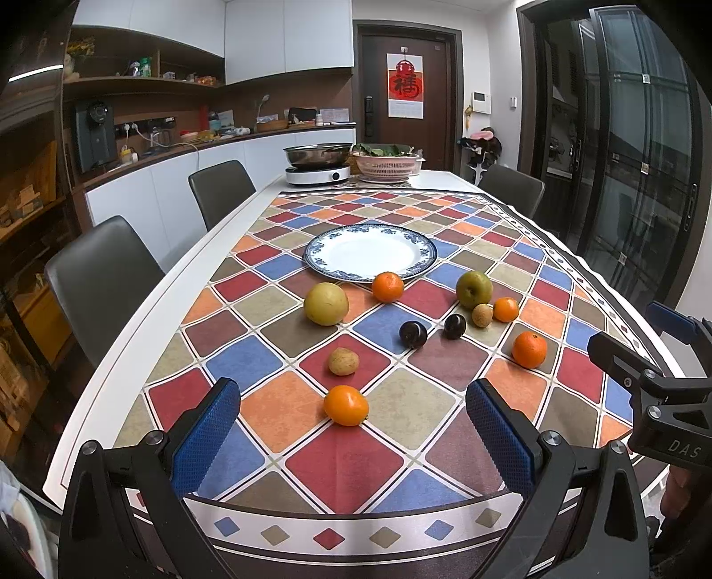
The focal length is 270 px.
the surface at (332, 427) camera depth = 8.3 inches
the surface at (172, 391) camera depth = 9.1 inches
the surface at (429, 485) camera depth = 6.4 inches
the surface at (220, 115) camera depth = 71.4 inches
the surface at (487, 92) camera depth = 67.2 inches
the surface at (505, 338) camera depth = 11.2 inches
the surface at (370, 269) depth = 16.1 inches
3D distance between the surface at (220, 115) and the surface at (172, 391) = 101.2 inches
